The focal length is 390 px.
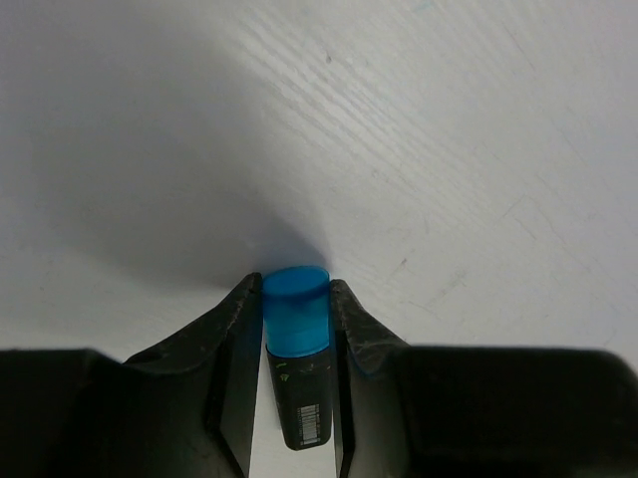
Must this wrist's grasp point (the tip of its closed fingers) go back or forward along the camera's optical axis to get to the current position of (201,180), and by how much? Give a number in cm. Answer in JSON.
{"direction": "back", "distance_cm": 2.5}

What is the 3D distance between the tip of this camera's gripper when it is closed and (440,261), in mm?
64

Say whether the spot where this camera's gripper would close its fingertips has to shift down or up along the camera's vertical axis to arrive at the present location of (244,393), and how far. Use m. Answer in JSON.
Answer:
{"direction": "down", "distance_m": 0.022}

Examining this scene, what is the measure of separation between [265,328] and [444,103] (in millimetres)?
102

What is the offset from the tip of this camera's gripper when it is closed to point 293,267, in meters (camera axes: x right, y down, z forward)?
(-0.002, -0.007, 0.001)

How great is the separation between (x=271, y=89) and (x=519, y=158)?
99mm

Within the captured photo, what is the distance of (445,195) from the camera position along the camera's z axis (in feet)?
0.493

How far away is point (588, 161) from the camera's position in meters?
0.159

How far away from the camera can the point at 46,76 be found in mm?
101

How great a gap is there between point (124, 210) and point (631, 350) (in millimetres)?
304

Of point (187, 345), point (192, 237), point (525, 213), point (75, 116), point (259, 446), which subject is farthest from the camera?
point (259, 446)

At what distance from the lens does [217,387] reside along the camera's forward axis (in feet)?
0.241

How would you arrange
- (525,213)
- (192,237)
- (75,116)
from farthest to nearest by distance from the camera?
(525,213) → (192,237) → (75,116)

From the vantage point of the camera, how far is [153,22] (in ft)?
0.328

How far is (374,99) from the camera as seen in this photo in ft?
0.408

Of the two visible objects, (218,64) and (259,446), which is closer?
(218,64)

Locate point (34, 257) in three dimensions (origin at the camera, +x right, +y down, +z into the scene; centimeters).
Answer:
(-8.9, 0.5, 12.4)

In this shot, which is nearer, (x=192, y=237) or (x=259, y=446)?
(x=192, y=237)

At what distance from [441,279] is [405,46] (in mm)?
99

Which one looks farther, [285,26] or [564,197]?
[564,197]

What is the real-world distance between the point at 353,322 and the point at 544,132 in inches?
4.34

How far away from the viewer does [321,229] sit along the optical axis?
0.145 m

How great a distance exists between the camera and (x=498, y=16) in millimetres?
120

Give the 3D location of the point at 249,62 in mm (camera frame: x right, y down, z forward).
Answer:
(-18, -51, 110)

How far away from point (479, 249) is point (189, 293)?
4.80 inches

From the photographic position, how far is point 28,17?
94mm

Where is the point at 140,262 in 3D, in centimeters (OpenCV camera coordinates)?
(-5.9, 0.7, 13.4)
